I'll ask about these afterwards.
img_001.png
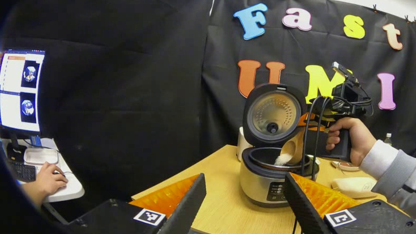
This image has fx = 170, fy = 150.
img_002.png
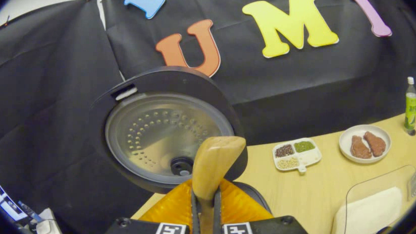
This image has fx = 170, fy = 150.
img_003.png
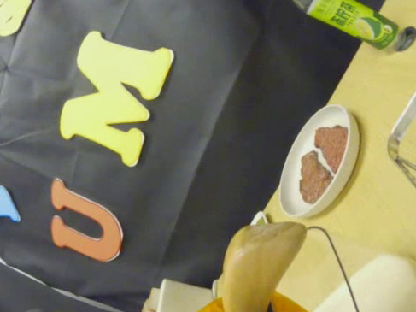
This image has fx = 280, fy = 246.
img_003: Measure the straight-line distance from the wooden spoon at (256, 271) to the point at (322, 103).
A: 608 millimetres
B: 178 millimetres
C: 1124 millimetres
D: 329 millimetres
A

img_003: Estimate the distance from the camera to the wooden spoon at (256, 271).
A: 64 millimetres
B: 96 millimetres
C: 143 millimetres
B

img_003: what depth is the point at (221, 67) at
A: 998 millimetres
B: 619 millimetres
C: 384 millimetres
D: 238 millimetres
B

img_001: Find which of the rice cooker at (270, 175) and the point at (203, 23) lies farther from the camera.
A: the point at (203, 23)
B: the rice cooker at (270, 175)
A

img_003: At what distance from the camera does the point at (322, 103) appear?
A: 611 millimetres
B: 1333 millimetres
A

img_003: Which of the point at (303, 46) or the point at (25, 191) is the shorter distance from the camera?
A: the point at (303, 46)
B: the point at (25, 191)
A

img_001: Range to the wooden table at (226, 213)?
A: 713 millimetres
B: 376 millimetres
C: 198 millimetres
B

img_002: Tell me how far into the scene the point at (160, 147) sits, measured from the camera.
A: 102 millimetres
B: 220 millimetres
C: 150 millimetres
B

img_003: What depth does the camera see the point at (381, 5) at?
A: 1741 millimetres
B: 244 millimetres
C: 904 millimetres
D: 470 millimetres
D

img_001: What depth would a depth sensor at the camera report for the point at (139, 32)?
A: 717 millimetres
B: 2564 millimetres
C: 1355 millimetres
A

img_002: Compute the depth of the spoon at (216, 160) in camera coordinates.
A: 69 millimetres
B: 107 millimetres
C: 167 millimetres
B

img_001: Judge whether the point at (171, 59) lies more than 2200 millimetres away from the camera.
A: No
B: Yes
A

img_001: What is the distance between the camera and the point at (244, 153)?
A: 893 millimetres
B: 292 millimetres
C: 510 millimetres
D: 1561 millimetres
C

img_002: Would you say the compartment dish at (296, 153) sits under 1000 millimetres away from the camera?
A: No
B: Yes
B

